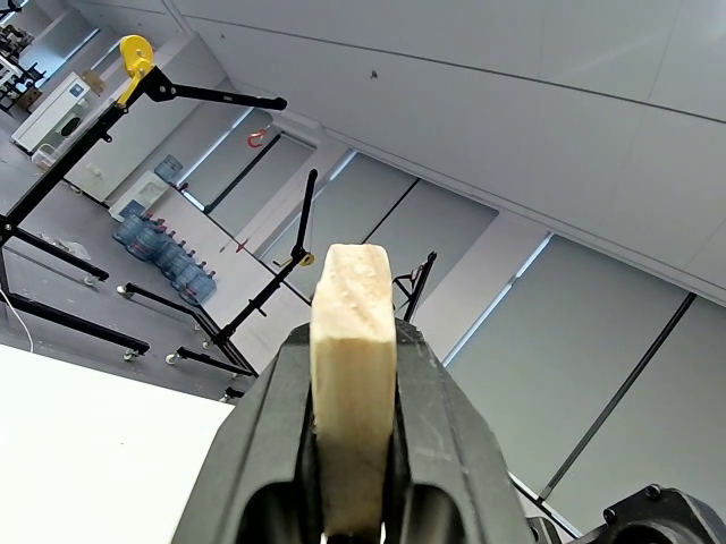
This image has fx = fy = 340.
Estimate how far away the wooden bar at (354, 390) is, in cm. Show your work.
Actual size ≈ 1.4 cm
Opposite edges: (311, 390), (394, 390)
Size in the image = 394 - 311 = 83 px
Distance = focal length * actual size / size in the image = 340 * 1.4 / 83 = 5.7 cm
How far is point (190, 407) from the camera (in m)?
0.524
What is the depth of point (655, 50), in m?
1.424
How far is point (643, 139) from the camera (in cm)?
173.0
